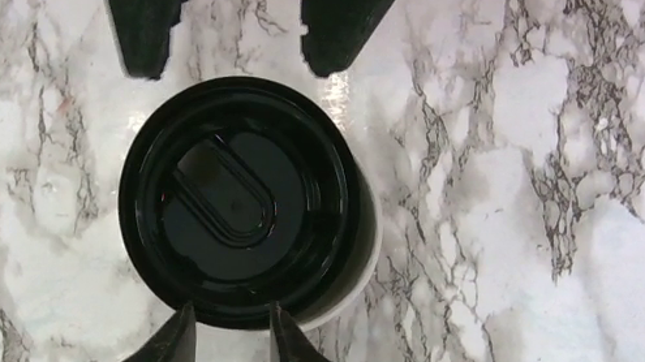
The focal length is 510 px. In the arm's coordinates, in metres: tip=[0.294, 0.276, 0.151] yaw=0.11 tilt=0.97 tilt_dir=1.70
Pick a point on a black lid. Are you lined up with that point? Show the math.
Black lid: pixel (239, 189)
Going straight down, the gripper lands at: (238, 321)
Error right in the picture ≈ 0.001 m
Error up in the picture ≈ 0.050 m
Picture right, in the arm's axes = (cos(yaw), sin(yaw)) = (cos(0.11), sin(0.11)) = (0.994, 0.110)
Picture up, in the arm's axes = (-sin(yaw), cos(yaw)) = (-0.110, 0.994)
Move = error right × picture right + error up × picture up = 0.001 × (0.994, 0.110) + 0.050 × (-0.110, 0.994) = (-0.005, 0.050) m
Target = tip + move = (0.294, 0.276) + (-0.005, 0.050) = (0.289, 0.326) m
Length of the move = √((-0.005)² + 0.050²) = 0.050 m
Lined up (within 0.02 m)? 0.050 ≥ 0.02, so no
